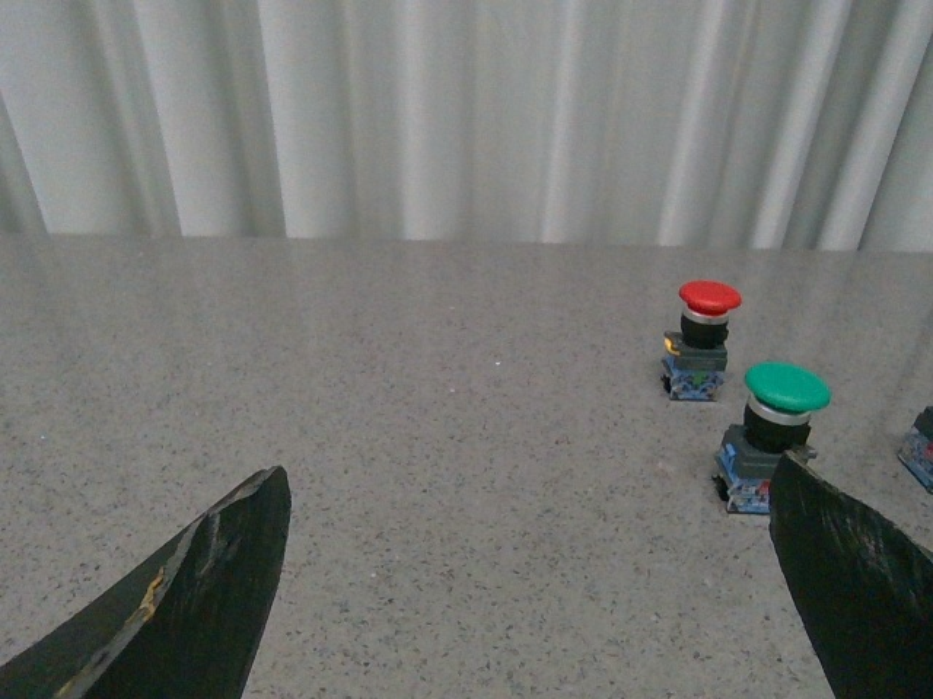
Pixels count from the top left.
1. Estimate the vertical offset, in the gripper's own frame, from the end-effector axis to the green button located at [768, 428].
down by 10.6 centimeters
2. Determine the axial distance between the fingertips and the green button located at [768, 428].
15.0 centimeters
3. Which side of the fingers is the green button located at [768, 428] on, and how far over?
right by 13.9 centimeters
